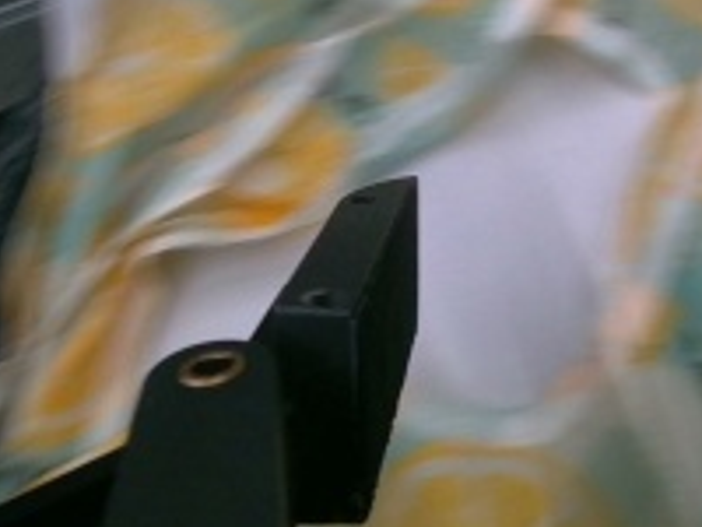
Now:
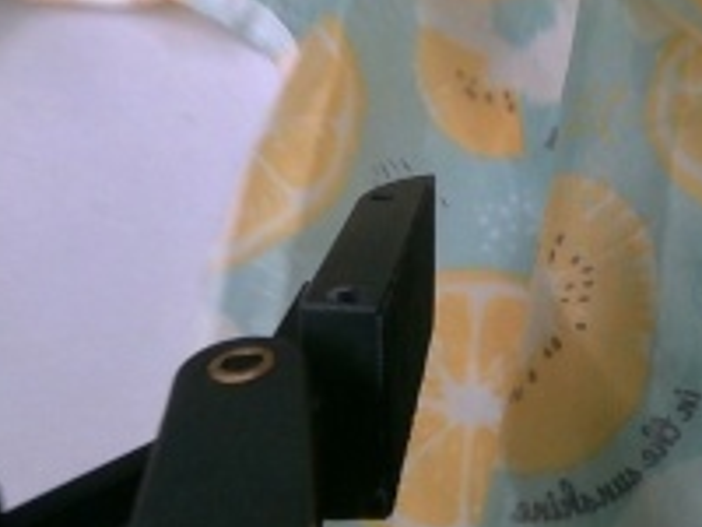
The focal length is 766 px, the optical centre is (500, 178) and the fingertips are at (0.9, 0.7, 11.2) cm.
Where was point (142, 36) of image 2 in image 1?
[528, 74]
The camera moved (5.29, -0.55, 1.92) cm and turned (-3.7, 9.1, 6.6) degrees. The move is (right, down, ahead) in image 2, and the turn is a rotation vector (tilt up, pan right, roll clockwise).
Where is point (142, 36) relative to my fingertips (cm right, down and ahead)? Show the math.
In image 1: (528, 74)
Lens distortion: small
Without the rotation = (528, 74) rotated by (3.7, -9.1, -6.6) degrees = (390, 27)
Parallax in x = 390 - 142 = 248 px
Pixels from centre = 390 - 500 = -110 px
Depth = (focal length · move right - pixels from centre · move ahead) / parallax = (766 · 5.29 - (-110) · 1.92) / 248 = (4052.14 - (-211.2)) / 248 = 4263.34 / 248 = 17.2 cm
Right of the camera = (x - centre x) · depth / focal length = (142 - 500) · 17.2 / 766 = -8.0 cm
Down from the camera = (y - centre y) · depth / focal length = (36 - 178) · 17.2 / 766 = -3.2 cm
From the fingertips = (right, down, depth) - fingertips = (-8.0, -3.2, 17.2) - (0.9, 0.7, 11.2) = (-8.9, -3.9, 6.0) cm
Between the fingers? no
